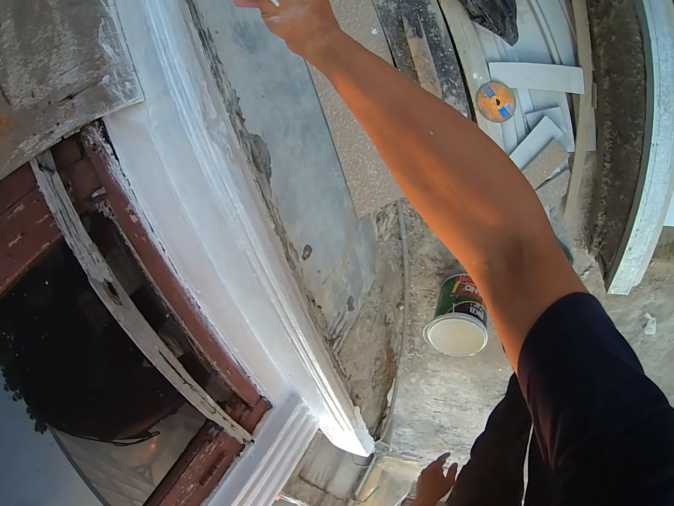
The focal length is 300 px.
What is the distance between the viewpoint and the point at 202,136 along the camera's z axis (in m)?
0.29

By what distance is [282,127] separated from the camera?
471 mm

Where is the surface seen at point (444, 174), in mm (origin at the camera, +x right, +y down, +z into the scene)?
(76, -54, 194)

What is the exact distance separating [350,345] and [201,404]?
1.400 feet

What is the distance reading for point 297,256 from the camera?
52.8 cm

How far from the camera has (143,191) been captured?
0.32 m

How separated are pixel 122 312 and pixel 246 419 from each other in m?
0.35

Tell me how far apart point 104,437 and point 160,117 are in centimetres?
88.8

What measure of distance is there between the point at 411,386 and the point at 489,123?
1.32 meters

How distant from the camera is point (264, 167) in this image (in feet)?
1.47

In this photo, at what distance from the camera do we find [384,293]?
37.01 inches

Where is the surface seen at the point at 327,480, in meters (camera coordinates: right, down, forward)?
(-0.033, 1.610, 1.649)

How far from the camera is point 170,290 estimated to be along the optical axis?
375 millimetres

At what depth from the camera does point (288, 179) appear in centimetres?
49.7

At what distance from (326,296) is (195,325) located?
0.953 feet

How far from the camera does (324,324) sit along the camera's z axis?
63.1 centimetres

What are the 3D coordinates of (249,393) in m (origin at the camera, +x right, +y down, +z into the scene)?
(-0.171, 0.282, 0.526)
